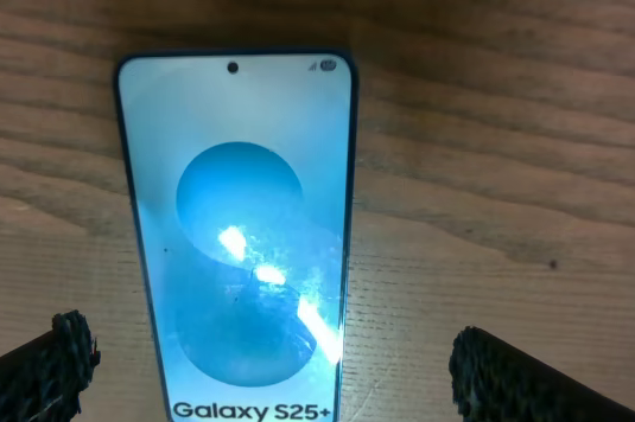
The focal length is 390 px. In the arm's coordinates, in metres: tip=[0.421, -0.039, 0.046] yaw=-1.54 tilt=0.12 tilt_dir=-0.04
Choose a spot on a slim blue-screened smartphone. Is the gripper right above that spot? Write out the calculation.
Slim blue-screened smartphone: pixel (239, 117)
Spot straight below the gripper: (269, 264)
Gap right in the picture ≈ -0.010 m
Gap up in the picture ≈ 0.051 m
Picture right, in the arm's axes = (cos(yaw), sin(yaw)) = (cos(-1.54), sin(-1.54)) = (0.031, -1.000)
Picture up, in the arm's axes = (-sin(yaw), cos(yaw)) = (1.000, 0.031)
Move = gap right · picture right + gap up · picture up = -0.010 · (0.031, -1.000) + 0.051 · (1.000, 0.031) = (0.051, 0.012) m
New position = tip + move = (0.421, -0.039) + (0.051, 0.012) = (0.472, -0.027) m
Length of the move = √(0.051² + 0.012²) = 0.052 m
Lined up (within 0.02 m)? 0.052 ≥ 0.02, so no
